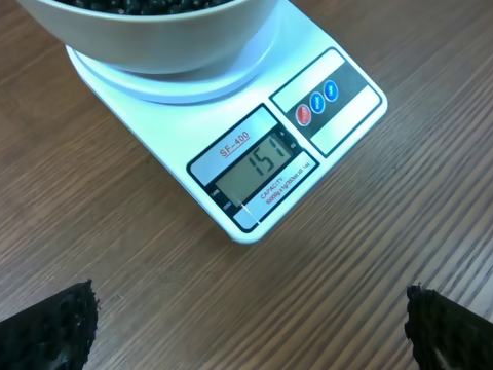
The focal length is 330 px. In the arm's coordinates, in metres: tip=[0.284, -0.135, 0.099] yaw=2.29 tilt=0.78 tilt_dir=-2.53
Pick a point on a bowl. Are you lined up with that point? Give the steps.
Bowl: at (156, 37)
Where the gripper would land if it went straight down: (238, 299)
Offset right in the picture ≈ -0.042 m
Offset up in the picture ≈ 0.106 m
Picture right, in the arm's axes = (cos(yaw), sin(yaw)) = (cos(2.29), sin(2.29)) = (-0.659, 0.752)
Picture up, in the arm's axes = (-sin(yaw), cos(yaw)) = (-0.752, -0.659)
Move = offset right · picture right + offset up · picture up = -0.042 · (-0.659, 0.752) + 0.106 · (-0.752, -0.659) = (-0.052, -0.101) m
Target = tip + move = (0.284, -0.135) + (-0.052, -0.101) = (0.232, -0.236) m
Distance to move = √((-0.052)² + (-0.101)²) = 0.114 m
Lined up (within 0.02 m)? 0.114 ≥ 0.02, so no
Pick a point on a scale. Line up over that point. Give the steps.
Scale: at (334, 93)
Where the gripper would land if it went straight down: (238, 299)
Offset right in the picture ≈ 0.063 m
Offset up in the picture ≈ 0.137 m
Picture right, in the arm's axes = (cos(yaw), sin(yaw)) = (cos(2.29), sin(2.29)) = (-0.659, 0.752)
Picture up, in the arm's axes = (-sin(yaw), cos(yaw)) = (-0.752, -0.659)
Move = offset right · picture right + offset up · picture up = 0.063 · (-0.659, 0.752) + 0.137 · (-0.752, -0.659) = (-0.145, -0.043) m
Target = tip + move = (0.284, -0.135) + (-0.145, -0.043) = (0.139, -0.178) m
Distance to move = √((-0.145)² + (-0.043)²) = 0.151 m
Lined up before the move (within 0.02 m)? 0.151 ≥ 0.02, so no
